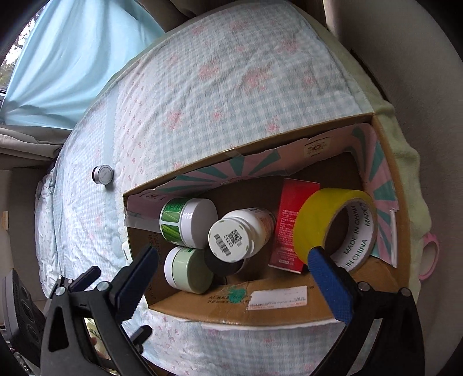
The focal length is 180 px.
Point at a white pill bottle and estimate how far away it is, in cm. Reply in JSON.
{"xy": [237, 237], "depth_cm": 14.5}
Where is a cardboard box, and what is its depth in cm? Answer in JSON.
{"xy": [224, 304], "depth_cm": 18.6}
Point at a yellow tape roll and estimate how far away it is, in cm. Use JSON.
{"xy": [317, 213], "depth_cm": 14.8}
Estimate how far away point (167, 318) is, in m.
0.31
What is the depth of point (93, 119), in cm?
49.4
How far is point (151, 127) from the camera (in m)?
0.34
